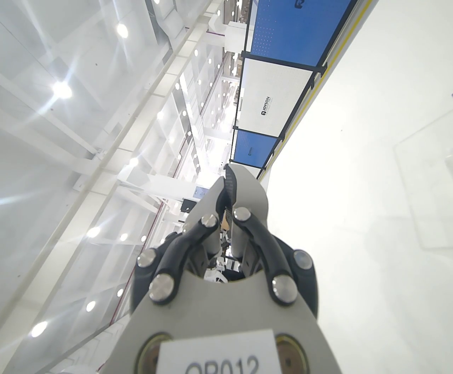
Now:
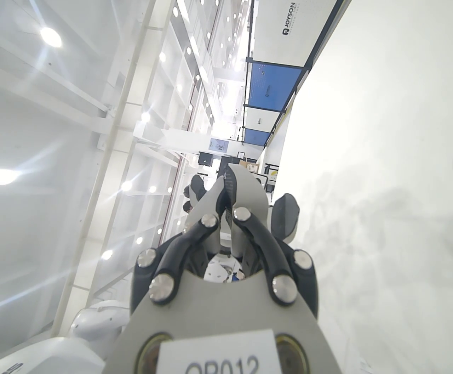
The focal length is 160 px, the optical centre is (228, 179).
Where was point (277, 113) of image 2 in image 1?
[258, 169]
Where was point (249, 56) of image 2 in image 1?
[235, 124]
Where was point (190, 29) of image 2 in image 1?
[187, 98]
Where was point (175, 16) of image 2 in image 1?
[176, 89]
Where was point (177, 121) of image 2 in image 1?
[164, 168]
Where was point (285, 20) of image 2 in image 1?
[263, 106]
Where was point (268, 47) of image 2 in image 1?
[250, 120]
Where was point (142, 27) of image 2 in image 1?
[147, 93]
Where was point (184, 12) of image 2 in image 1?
[184, 87]
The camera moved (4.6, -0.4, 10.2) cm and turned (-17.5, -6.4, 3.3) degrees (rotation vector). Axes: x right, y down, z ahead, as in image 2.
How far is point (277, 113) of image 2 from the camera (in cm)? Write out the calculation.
Same point in image 1: (258, 169)
Lens distortion: small
With the camera's turn undone = (258, 169) rotated by (17.5, 6.4, -3.3) degrees = (278, 114)
Parallax in x = 278 - 277 = 1 px, too small to triangulate
Estimated depth ≈ 360.2 cm
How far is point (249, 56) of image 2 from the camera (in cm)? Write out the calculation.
Same point in image 1: (235, 124)
Lens distortion: small
With the camera's turn undone = (235, 124) rotated by (17.5, 6.4, -3.3) degrees = (251, 59)
Parallax in y = 59 - 56 = 3 px, too small to triangulate
Estimated depth ≈ 252.0 cm
